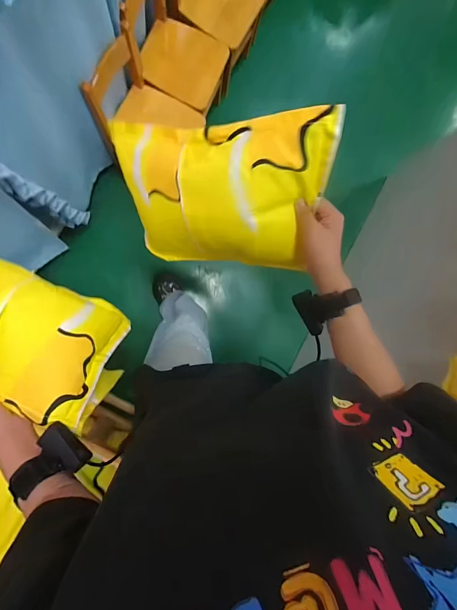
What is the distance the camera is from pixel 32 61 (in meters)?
0.66

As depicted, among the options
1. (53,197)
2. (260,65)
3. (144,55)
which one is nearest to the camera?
(53,197)

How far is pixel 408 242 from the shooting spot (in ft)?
4.06

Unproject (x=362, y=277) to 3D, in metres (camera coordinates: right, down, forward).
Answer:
(0.658, -0.135, 1.530)

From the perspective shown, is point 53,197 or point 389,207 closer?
point 53,197

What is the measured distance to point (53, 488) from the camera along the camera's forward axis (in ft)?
1.29

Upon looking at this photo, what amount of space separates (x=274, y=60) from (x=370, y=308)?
6.079 ft

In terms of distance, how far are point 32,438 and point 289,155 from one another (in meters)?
0.53

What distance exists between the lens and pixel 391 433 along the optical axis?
0.24 metres

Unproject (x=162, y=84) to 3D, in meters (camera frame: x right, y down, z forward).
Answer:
(-0.233, -0.781, 1.102)

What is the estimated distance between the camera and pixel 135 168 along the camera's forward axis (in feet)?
1.75

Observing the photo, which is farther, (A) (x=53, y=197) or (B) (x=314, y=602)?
(A) (x=53, y=197)

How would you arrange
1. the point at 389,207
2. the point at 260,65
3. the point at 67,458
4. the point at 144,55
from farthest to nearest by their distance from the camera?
the point at 260,65
the point at 389,207
the point at 144,55
the point at 67,458

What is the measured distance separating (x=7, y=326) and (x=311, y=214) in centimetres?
48.6

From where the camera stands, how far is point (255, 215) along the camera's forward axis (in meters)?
0.46

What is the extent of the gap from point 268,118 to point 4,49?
21.55 inches

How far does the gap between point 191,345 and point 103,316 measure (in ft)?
0.86

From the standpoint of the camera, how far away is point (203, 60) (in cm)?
112.4

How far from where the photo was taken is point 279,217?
0.46m

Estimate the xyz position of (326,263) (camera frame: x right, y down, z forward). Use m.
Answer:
(0.142, -0.061, 0.452)

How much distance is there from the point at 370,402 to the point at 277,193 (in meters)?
0.30

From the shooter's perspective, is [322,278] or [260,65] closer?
[322,278]

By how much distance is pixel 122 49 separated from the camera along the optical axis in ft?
2.98
